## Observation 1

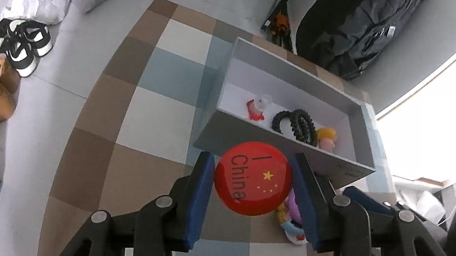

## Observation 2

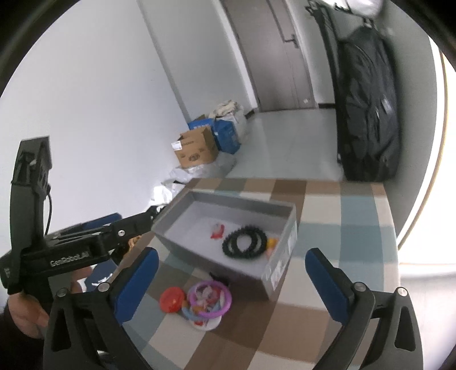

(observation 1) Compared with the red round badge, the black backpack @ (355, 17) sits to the right in the photo.
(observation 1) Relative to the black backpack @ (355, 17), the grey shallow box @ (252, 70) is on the left in the image.
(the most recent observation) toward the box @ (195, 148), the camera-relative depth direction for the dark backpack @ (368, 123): farther
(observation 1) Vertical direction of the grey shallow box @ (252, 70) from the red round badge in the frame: up
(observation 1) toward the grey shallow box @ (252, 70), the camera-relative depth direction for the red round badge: farther
